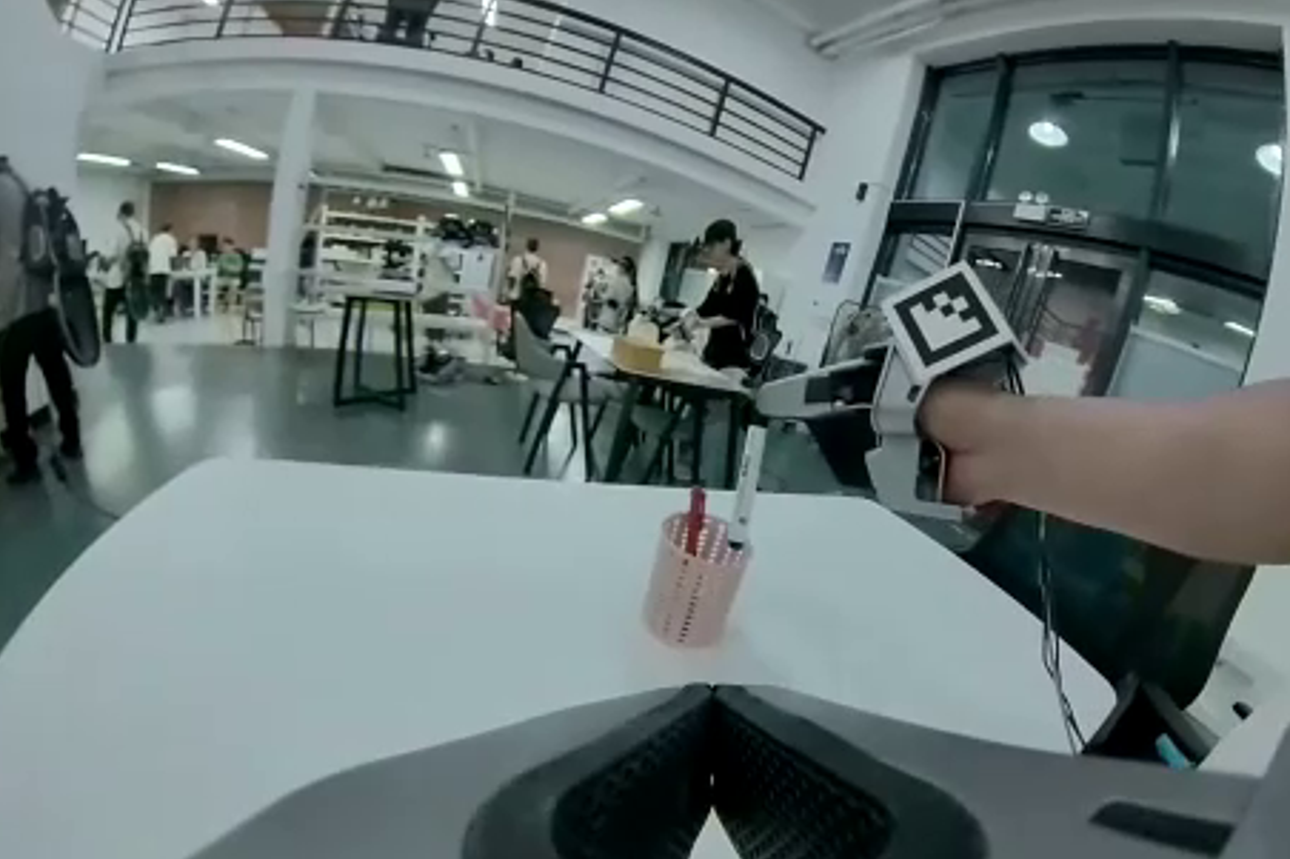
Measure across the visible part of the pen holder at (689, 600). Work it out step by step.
True size ≈ 12.4 cm
Edge pixels: (682, 647), (710, 519)
Size in pixels = √((710 - 682)² + (647 - 519)²) = 131 px
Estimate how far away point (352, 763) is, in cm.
18.4
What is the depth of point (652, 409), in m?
2.181
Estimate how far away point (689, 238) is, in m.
5.818
